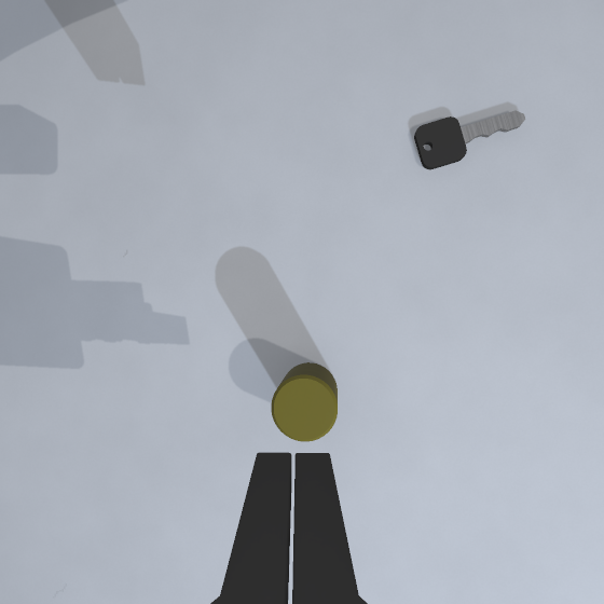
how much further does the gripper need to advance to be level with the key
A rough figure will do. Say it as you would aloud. ten centimetres
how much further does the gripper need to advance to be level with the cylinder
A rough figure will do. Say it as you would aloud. five centimetres
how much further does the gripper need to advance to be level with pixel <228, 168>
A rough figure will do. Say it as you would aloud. eleven centimetres
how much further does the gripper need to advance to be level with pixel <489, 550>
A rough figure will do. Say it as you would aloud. six centimetres
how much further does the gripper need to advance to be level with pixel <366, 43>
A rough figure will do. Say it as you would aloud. twelve centimetres
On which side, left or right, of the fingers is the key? right
